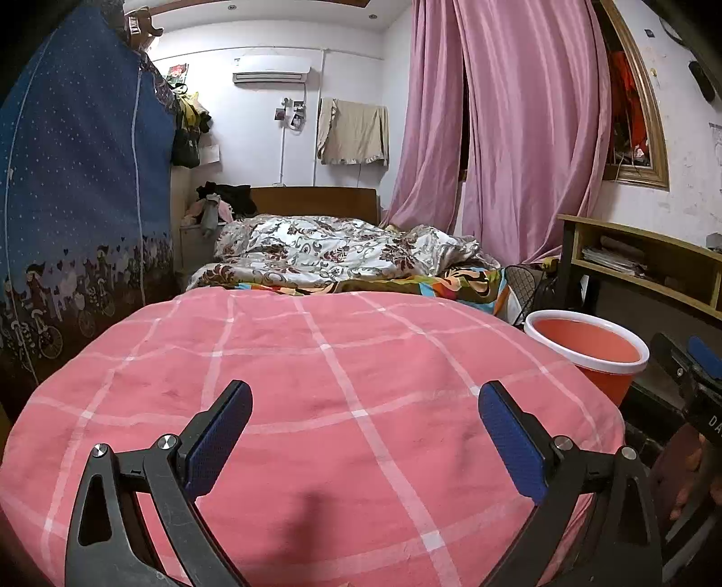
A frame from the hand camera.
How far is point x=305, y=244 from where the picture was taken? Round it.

approximately 132 cm

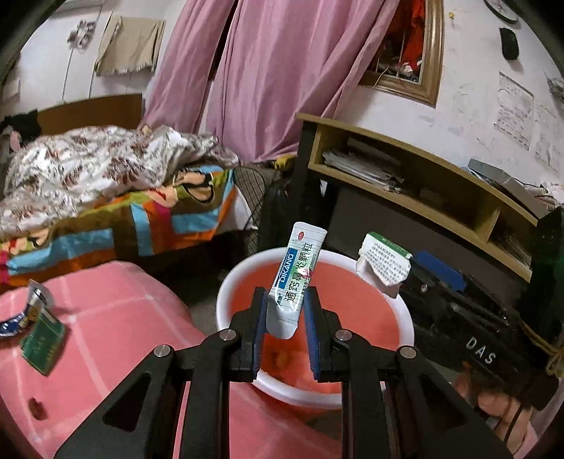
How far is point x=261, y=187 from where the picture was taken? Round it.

approximately 71 cm

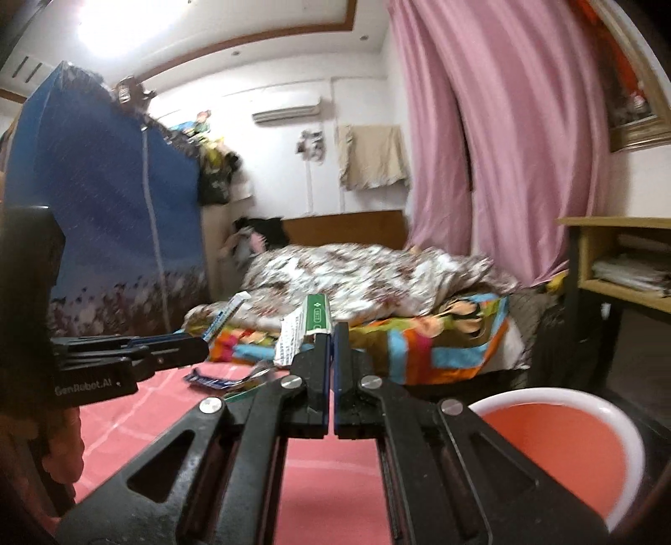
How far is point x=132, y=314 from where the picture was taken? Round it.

approximately 98 cm

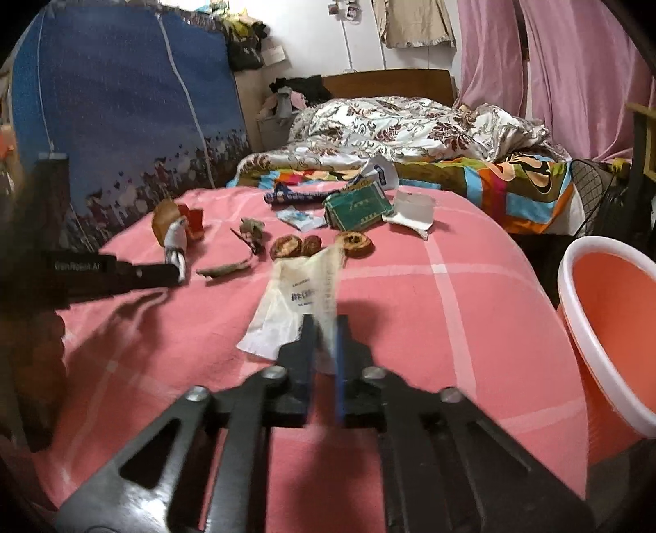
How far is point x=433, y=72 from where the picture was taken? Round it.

approximately 179 cm

